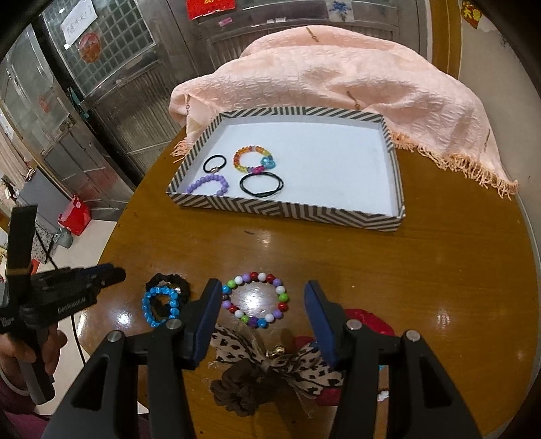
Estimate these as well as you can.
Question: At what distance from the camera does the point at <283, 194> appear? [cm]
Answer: 28.3

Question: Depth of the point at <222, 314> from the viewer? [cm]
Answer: 21.9

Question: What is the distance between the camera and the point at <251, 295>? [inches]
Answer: 8.8

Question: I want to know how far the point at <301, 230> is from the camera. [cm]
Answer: 25.2

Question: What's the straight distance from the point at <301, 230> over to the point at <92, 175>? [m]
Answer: 1.861

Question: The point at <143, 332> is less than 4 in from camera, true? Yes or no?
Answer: No.

